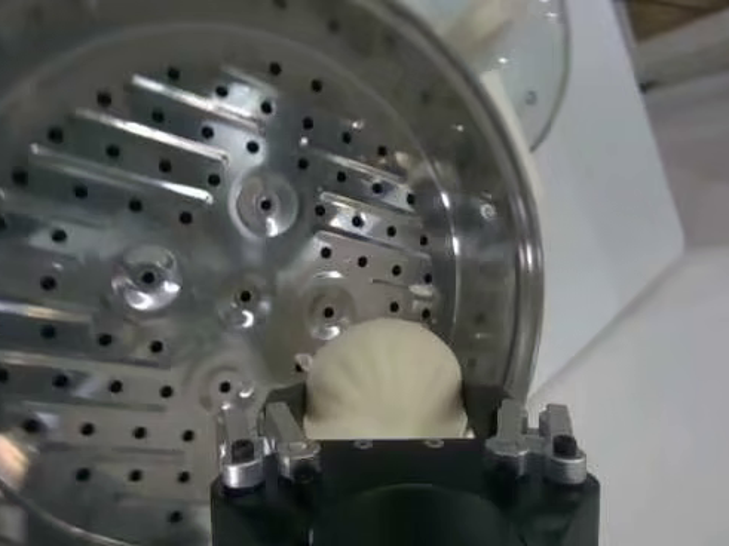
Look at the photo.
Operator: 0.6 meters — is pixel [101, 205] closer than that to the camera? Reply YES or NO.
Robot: YES
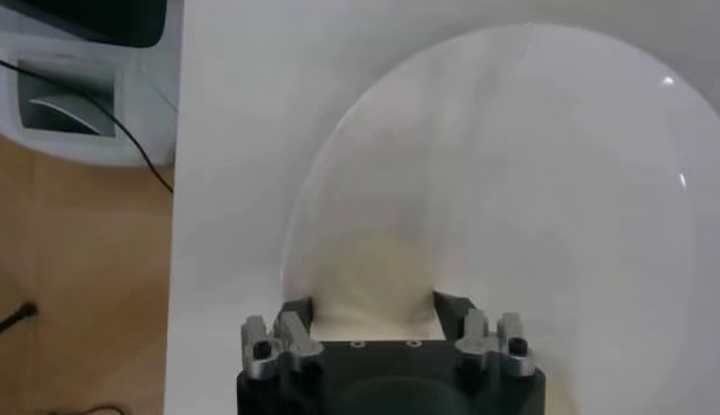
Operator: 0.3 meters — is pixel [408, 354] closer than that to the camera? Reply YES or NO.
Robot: YES
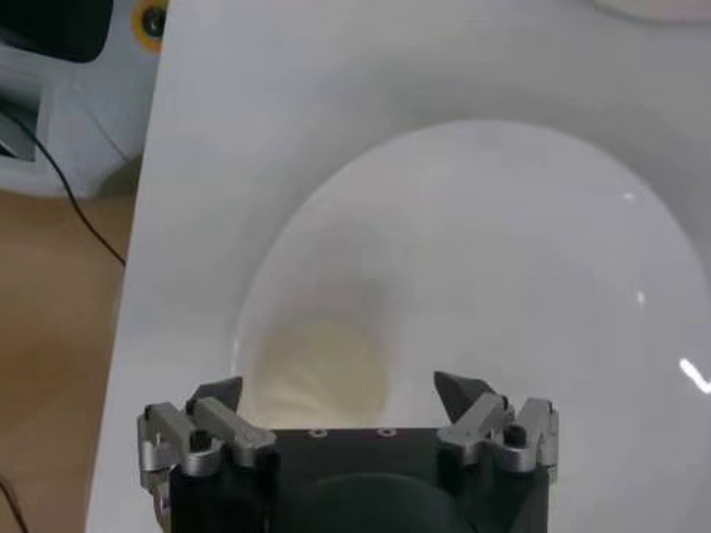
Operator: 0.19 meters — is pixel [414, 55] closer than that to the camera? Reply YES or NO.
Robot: NO
